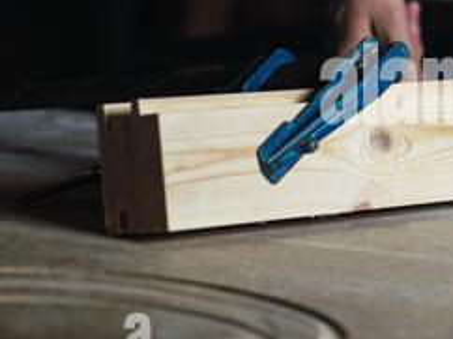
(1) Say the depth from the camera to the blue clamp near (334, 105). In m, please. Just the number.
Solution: 1.305
